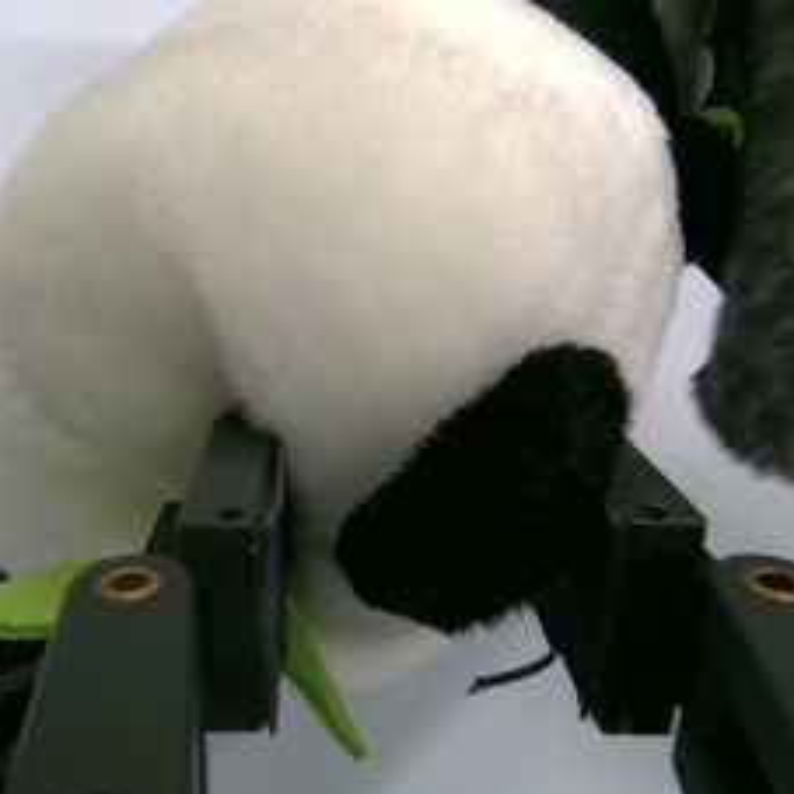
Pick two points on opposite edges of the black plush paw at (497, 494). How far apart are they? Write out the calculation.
Real size: about 2.1 cm
Edges: (442, 421), (558, 574)
Apparent size = sqrt((558 - 442)^2 + (574 - 421)^2) = 192 px
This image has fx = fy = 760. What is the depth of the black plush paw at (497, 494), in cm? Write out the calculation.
Distance from the camera = focal length * real size / apparent size = 760 * 2.1 / 192 = 8.3 cm
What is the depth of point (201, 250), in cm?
8.6
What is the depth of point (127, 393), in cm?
9.9
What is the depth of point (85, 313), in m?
0.10
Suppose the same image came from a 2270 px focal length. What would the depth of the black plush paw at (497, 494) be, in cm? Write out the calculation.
Distance from the camera = focal length * real size / apparent size = 2270 * 2.1 / 192 = 24.8 cm
